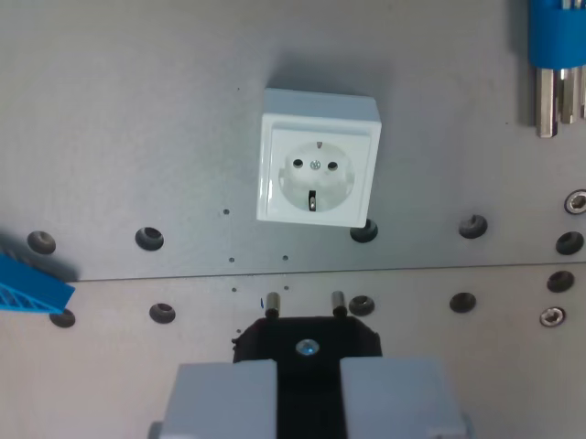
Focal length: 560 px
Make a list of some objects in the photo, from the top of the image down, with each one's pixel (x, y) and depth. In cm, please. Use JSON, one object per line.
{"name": "blue hex key set", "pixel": [557, 27], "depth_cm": 28.3}
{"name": "blue plastic part", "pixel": [557, 36], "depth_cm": 28.5}
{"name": "white power socket", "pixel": [319, 151], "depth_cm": 29.5}
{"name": "blue plastic part", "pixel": [24, 288], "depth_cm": 34.5}

